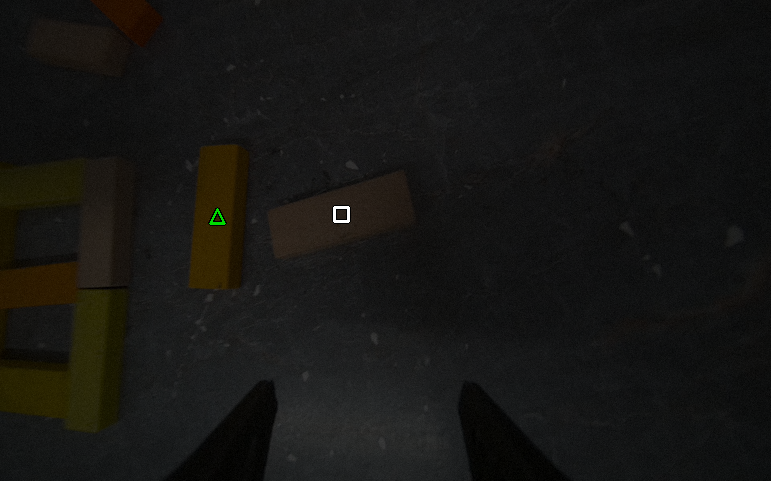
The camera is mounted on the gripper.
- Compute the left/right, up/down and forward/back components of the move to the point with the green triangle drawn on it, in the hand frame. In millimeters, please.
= left: 104, up: 21, forward: 104
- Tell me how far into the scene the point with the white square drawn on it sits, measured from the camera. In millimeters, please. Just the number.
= 166
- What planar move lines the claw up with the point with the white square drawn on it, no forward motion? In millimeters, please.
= left: 20, up: 27
